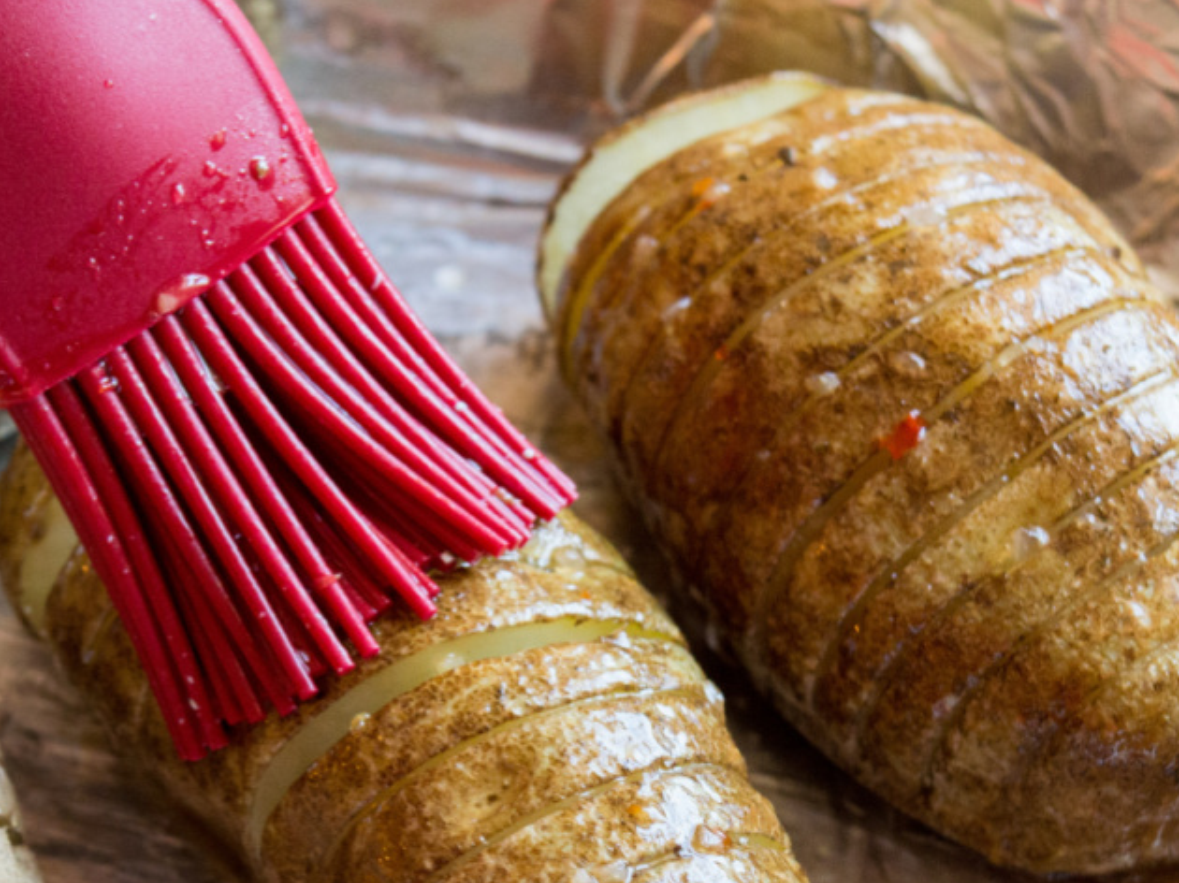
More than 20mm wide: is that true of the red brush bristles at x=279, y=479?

yep

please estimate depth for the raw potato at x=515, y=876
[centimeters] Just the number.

23.1

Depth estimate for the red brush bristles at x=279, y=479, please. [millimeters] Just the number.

248

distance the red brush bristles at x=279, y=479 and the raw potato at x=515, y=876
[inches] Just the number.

1.9

